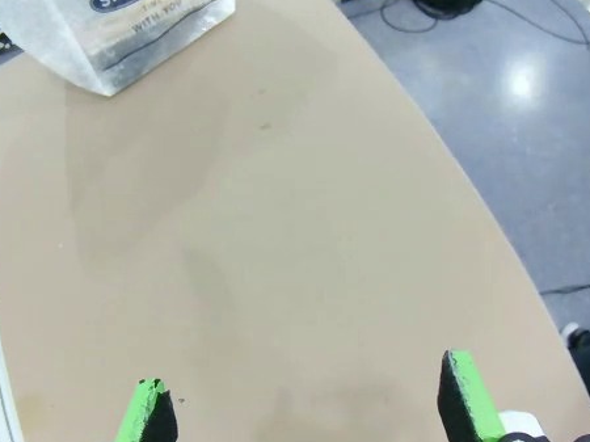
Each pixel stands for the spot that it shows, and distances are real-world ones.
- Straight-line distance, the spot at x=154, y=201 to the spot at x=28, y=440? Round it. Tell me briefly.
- Roughly 32 cm in a straight line.
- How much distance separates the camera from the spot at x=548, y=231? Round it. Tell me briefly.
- That's 147 cm.
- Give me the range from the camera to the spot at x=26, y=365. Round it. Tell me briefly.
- It's about 47 cm away.
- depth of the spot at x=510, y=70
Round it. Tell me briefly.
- 177 cm from the camera.
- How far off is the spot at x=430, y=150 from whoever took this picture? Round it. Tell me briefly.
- Around 57 cm.
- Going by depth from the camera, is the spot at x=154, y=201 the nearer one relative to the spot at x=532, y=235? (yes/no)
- Yes
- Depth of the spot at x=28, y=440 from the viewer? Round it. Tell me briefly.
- 44 cm.
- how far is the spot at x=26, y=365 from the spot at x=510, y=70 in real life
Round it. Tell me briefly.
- Close to 195 cm.
